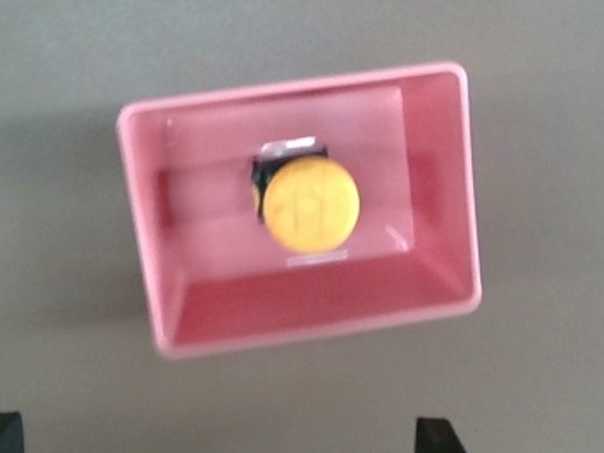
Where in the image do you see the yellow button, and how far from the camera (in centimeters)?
(312, 207), 26.8 centimeters

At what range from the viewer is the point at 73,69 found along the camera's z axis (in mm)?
319

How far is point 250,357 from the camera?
36.5 centimetres

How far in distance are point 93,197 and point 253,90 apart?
11.2cm

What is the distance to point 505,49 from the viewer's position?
347mm

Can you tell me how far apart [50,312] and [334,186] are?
0.174m

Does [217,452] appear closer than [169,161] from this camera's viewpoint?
No

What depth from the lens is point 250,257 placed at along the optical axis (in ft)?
1.158

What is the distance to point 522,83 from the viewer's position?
1.157ft

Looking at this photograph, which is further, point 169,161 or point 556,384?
point 556,384

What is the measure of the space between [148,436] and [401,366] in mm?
145

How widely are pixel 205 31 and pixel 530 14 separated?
168 mm

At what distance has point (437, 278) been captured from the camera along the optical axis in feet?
1.084

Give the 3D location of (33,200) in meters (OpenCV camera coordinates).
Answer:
(-0.136, -0.013, 0.330)

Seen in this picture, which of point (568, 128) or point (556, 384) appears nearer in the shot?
point (568, 128)

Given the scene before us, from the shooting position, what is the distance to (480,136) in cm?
35.6

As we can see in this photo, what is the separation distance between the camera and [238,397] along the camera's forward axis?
36.9 cm

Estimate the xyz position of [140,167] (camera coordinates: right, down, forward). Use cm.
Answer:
(-6.8, -2.5, 27.6)
